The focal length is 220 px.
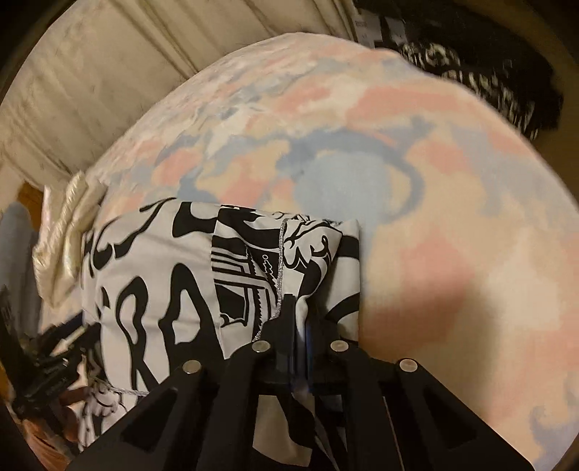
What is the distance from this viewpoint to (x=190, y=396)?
0.052m

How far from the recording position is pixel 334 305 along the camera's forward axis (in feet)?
0.438

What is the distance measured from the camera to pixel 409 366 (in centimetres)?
6.6

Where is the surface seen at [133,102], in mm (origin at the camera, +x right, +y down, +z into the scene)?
(-981, -846, 864)

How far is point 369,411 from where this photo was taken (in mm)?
47

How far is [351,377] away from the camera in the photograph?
6.3 cm

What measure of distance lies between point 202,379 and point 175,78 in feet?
4.772

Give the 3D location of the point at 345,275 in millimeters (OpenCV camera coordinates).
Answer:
(30, 21, 142)

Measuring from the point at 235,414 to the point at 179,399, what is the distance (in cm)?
2.0

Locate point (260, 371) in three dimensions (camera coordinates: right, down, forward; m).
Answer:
(-0.014, 0.046, 0.071)

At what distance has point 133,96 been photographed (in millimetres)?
833

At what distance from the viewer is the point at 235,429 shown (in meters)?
0.041

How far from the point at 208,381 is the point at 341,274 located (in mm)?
102

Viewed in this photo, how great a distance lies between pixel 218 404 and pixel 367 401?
0.043m

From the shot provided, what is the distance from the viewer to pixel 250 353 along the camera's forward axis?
0.249 feet

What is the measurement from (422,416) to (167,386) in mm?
81

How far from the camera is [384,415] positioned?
0.045 metres
